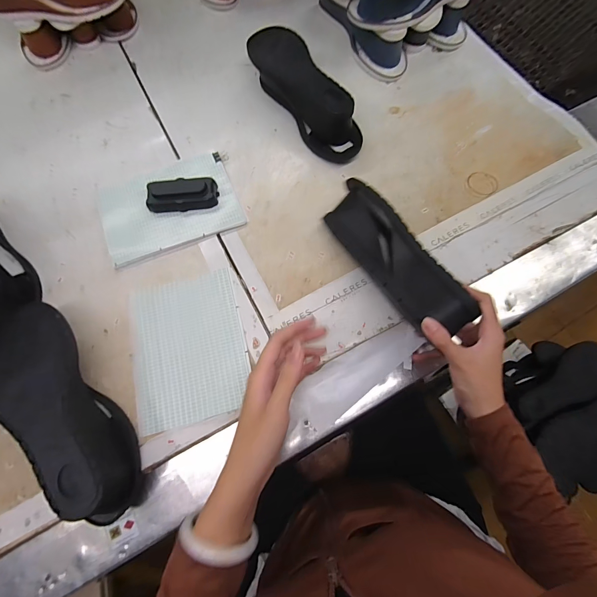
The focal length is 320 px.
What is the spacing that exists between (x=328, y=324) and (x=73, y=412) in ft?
1.050

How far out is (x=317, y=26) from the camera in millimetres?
639

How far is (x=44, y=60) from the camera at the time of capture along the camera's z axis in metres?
0.614

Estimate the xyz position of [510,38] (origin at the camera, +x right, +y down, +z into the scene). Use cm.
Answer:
(46.3, -56.7, 69.7)

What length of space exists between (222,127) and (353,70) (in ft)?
0.891

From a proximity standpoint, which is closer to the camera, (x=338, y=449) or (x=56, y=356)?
(x=56, y=356)

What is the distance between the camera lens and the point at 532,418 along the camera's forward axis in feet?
2.002

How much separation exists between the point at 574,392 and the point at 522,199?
0.400 metres

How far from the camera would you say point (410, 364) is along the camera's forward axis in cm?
45.1

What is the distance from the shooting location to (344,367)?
1.503 ft

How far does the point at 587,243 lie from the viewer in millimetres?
522

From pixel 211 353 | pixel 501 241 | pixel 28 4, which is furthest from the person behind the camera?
pixel 28 4

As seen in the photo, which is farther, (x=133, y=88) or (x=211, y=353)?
(x=133, y=88)

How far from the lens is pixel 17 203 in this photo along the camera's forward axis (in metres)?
0.527

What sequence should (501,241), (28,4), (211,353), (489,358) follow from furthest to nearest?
(28,4) → (501,241) → (211,353) → (489,358)

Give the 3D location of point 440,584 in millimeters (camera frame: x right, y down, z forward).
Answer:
(92, 185, 207)

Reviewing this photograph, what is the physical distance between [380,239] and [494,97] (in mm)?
442

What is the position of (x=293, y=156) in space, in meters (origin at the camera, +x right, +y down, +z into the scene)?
(-0.009, -0.246, 0.553)

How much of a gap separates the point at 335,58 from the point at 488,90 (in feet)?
0.972

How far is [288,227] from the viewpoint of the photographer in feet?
1.666

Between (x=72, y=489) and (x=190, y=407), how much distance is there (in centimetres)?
14.0

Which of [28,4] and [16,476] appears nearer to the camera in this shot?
[16,476]

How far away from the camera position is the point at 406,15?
547 mm
